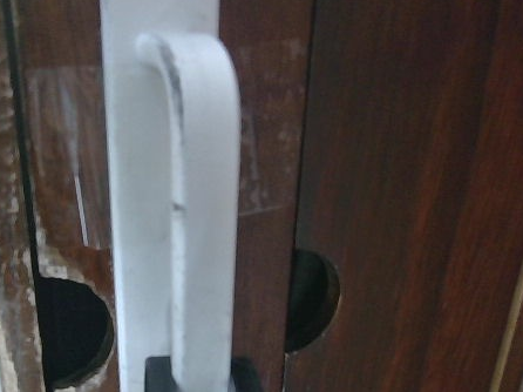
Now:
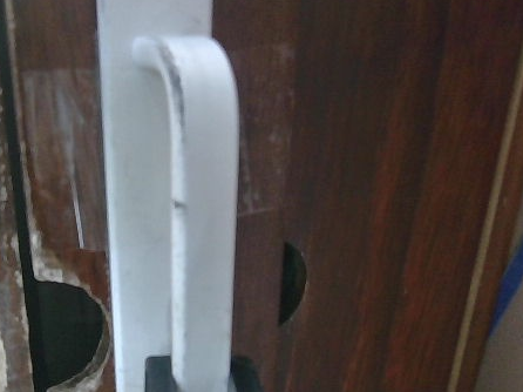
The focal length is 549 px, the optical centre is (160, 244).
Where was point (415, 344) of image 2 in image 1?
[453, 361]
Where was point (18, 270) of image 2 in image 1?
[30, 287]
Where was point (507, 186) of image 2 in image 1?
out of view
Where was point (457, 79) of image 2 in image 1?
[508, 76]
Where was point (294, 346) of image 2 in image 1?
[325, 365]
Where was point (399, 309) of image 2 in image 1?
[437, 324]
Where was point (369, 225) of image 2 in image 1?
[409, 236]
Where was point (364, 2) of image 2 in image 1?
out of view
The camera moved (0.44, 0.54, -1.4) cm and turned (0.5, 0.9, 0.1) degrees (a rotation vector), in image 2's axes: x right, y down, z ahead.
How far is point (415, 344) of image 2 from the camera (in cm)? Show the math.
In image 1: (453, 361)
Lens distortion: small
Without the rotation = (453, 361) rotated by (-0.5, -0.9, -0.1) degrees = (443, 365)
Parallax in x = 443 - 415 = 28 px
Pixels from centre = 443 - 160 = 283 px
Depth = (focal length * move right - pixels from centre * move ahead) / parallax = (549 * 0.44 - 283 * (-1.4)) / 28 = (241.56 - (-396.2)) / 28 = 637.76 / 28 = 22.8 cm
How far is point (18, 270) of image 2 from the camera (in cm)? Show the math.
In image 1: (30, 287)
Lens distortion: small
Without the rotation = (30, 287) rotated by (-0.5, -0.9, -0.1) degrees = (21, 292)
Parallax in y = 292 - 270 = 22 px
Pixels from centre = 292 - 244 = 48 px
Depth = (focal length * move down - pixels from centre * move ahead) / parallax = (549 * 0.54 - 48 * (-1.4)) / 22 = (296.46 - (-67.2)) / 22 = 363.66 / 22 = 16.5 cm
